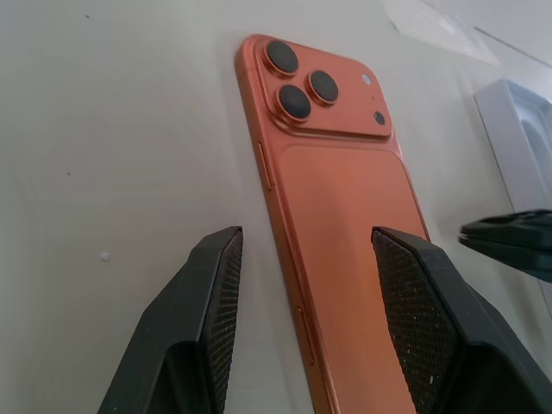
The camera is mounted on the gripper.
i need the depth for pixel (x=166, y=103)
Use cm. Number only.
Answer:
11.2
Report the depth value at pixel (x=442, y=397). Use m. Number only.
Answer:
0.062
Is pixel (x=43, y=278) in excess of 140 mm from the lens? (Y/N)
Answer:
N
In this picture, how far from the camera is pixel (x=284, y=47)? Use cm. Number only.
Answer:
13.3
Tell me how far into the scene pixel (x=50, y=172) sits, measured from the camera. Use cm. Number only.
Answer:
8.8
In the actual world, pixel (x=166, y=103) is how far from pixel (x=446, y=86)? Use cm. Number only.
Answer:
21.2
